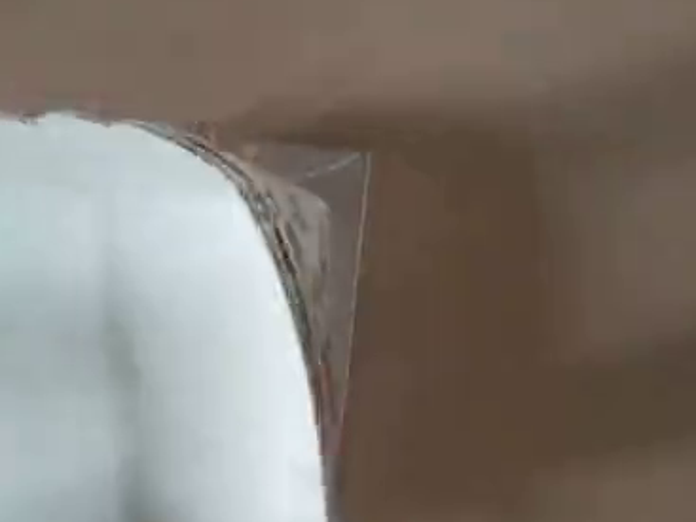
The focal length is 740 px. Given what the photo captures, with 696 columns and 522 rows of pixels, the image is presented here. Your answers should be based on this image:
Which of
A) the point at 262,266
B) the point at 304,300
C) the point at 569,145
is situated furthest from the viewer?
the point at 569,145

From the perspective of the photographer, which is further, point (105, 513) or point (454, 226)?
point (454, 226)

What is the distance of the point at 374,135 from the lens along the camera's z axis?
0.231 metres

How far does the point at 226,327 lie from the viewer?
184mm

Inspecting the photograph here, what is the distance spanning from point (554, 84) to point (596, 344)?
0.075 meters

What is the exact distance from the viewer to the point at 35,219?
17.6cm

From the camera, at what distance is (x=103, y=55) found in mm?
265

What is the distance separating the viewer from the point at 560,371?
0.218 m

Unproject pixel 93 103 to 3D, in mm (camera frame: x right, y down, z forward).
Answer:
(-89, -54, 269)

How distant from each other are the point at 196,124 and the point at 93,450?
114 mm

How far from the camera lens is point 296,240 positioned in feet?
0.496

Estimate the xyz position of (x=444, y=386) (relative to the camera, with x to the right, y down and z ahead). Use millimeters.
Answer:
(31, 40, 232)

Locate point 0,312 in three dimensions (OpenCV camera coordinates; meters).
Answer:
(-0.083, 0.013, 0.180)

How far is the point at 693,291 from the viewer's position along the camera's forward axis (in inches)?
7.90

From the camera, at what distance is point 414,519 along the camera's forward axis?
24.1cm

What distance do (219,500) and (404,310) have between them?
0.082 m

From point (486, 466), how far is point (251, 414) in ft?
0.280

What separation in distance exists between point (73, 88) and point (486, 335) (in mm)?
168

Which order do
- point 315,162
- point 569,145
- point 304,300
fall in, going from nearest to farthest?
1. point 304,300
2. point 569,145
3. point 315,162

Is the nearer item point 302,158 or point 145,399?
point 145,399

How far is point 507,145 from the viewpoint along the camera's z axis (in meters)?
0.216

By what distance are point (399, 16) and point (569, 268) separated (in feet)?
0.293

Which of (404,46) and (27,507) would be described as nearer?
(27,507)
